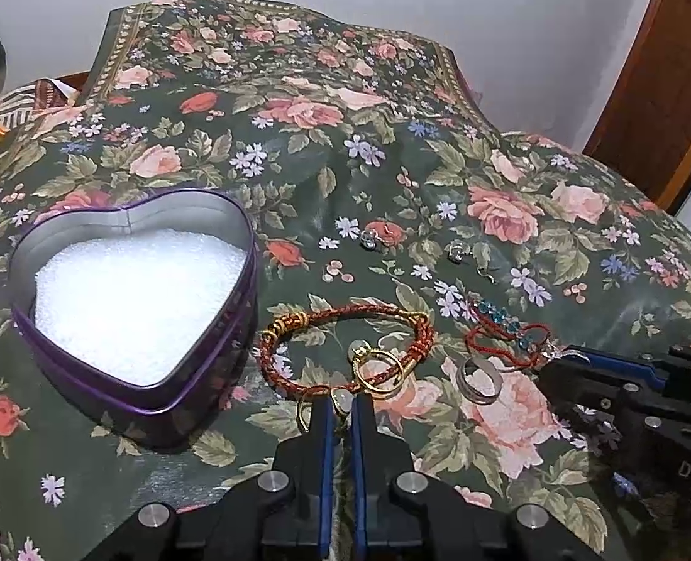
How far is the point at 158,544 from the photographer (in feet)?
0.173

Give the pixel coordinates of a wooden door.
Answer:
(690, 43)

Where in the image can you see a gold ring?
[375, 364]

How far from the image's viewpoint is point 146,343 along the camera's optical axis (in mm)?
103

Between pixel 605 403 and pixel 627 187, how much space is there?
27.2 centimetres

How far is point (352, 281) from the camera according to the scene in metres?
0.184

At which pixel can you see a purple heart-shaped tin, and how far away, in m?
(136, 313), 0.115 m

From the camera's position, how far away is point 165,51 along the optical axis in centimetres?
48.4

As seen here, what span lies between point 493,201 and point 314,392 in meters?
0.185

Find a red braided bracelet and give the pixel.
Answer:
[344,345]

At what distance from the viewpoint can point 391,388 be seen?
0.483 feet

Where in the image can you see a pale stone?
(341, 404)

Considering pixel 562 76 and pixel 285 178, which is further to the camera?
pixel 562 76

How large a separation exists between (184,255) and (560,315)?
0.193 m

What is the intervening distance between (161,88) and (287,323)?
0.264 m

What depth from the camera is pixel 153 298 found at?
0.121 meters

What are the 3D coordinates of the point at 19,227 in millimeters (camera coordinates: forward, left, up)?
(153, 177, 33)

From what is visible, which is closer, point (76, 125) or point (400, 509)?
point (400, 509)

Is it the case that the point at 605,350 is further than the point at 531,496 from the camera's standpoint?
Yes

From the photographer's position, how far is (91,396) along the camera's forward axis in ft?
0.298

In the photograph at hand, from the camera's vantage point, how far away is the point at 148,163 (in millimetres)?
210

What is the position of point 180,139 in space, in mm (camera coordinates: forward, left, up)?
(226, 107, 94)
